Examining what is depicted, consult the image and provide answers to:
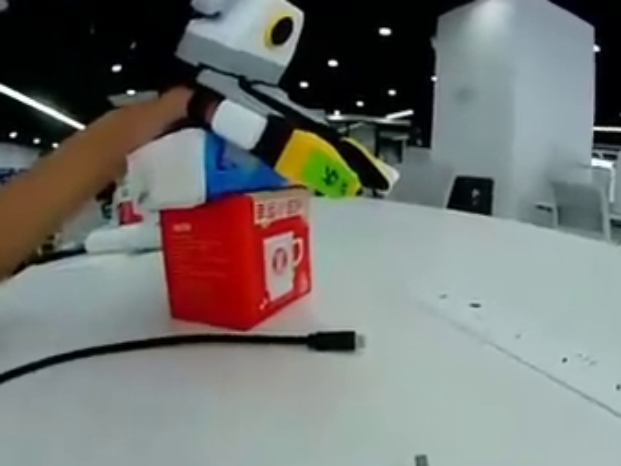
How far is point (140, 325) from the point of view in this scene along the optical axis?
0.964 feet

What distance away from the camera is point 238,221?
26.2cm

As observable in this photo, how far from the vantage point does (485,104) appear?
2.585m

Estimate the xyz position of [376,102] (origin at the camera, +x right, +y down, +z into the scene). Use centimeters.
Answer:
(85.5, -191.0, 539.1)

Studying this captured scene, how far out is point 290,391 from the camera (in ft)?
0.612

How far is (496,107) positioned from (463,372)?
2752 mm

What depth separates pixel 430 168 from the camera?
1.618 metres

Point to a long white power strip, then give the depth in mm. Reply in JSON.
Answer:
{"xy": [601, 376], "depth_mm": 162}

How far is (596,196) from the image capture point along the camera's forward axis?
1.763m

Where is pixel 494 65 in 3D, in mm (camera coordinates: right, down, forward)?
(1247, -1309, 2482)

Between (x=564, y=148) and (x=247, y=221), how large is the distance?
9.518 feet

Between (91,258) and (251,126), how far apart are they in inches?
21.16

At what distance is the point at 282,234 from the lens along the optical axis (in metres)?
0.306

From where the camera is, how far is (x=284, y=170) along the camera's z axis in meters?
0.216

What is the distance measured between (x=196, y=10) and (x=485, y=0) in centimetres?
322.4

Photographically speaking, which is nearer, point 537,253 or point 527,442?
point 527,442

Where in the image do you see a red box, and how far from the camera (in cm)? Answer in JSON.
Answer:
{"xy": [240, 260], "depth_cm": 26.5}

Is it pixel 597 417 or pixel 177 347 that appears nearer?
pixel 597 417
